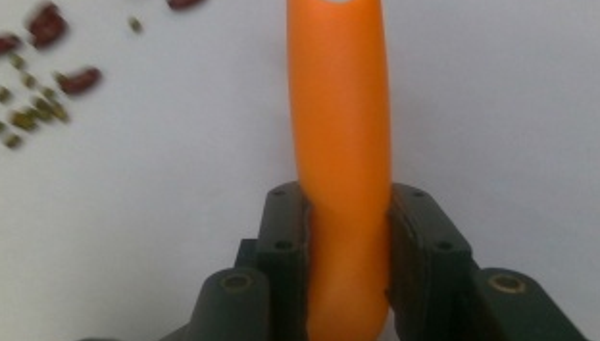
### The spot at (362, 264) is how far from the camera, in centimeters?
9.1 cm

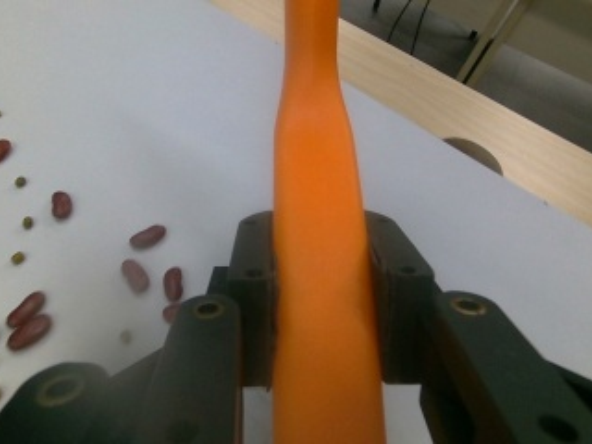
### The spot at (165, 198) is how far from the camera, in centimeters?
19.2 cm

